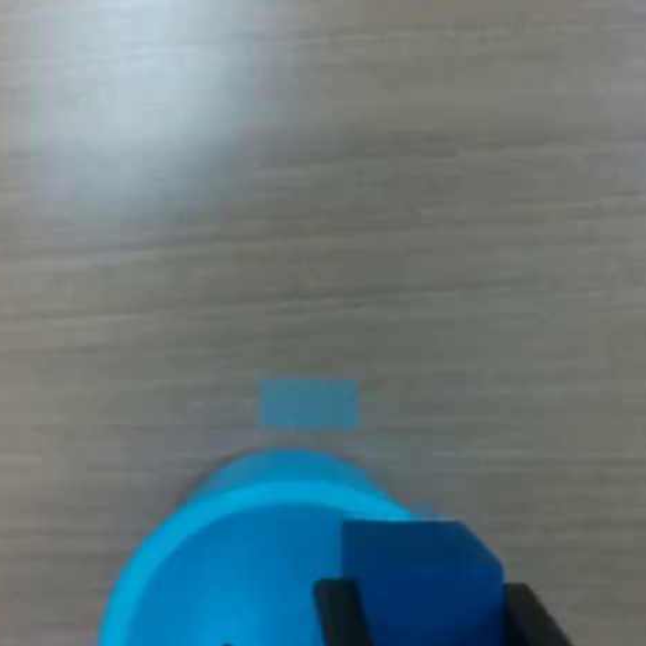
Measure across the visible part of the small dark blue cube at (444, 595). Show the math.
True span ≈ 2.5 cm
Endpoints: (360, 595), (504, 595)
Span in the image = 504 - 360 = 144 px
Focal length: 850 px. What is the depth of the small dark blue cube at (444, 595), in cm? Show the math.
Depth = focal length · true span / span in the image = 850 · 2.5 / 144 = 14.8 cm
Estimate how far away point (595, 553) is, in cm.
28.8
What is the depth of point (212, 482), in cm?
26.5
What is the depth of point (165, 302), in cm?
28.4
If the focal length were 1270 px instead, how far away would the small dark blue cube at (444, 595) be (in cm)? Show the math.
Depth = focal length · true span / span in the image = 1270 · 2.5 / 144 = 22.0 cm
